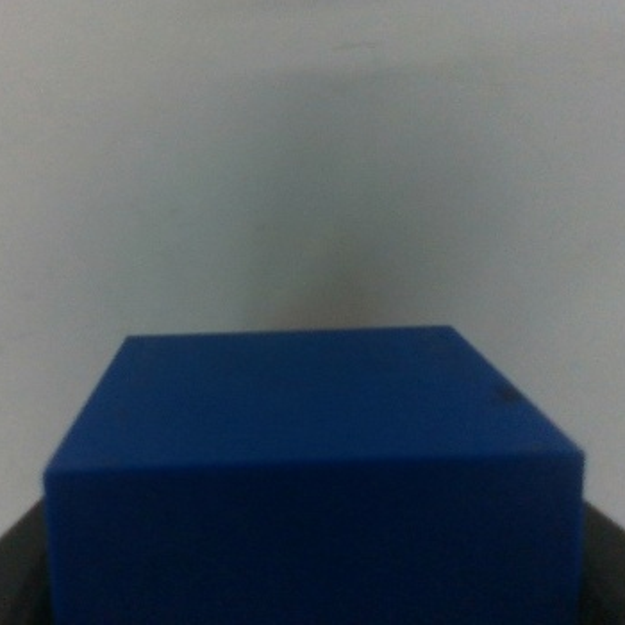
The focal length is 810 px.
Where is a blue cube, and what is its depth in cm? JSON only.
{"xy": [308, 475], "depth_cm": 9.6}
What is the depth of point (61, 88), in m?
0.271
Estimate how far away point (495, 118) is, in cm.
27.8
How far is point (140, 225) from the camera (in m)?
0.273
